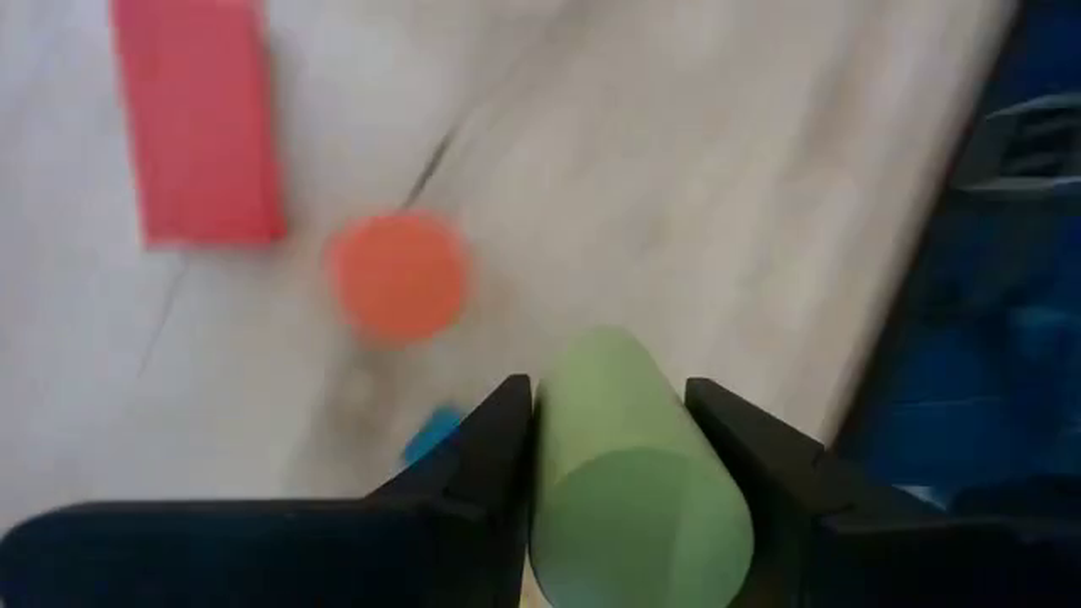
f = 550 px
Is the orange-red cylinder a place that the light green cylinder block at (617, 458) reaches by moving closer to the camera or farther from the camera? farther
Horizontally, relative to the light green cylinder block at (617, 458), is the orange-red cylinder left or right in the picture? left
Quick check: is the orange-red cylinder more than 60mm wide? no
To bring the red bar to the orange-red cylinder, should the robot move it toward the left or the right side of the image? right
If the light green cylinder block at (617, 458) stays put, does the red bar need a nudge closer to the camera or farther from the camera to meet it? closer
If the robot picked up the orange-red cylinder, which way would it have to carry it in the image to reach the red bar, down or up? up
